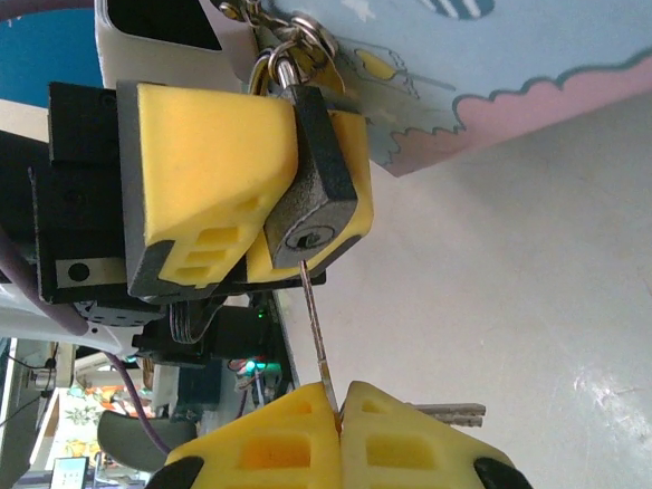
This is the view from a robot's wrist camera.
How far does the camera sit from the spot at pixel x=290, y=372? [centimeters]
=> Approximately 43.8 cm.
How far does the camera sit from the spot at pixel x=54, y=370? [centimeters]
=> Approximately 90.4 cm.
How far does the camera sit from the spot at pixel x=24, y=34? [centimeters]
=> Approximately 57.6 cm.
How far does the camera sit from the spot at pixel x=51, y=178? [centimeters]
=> Approximately 13.0 cm.
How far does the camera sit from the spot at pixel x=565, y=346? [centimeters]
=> Approximately 14.7 cm.
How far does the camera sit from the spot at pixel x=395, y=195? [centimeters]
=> Approximately 27.7 cm.
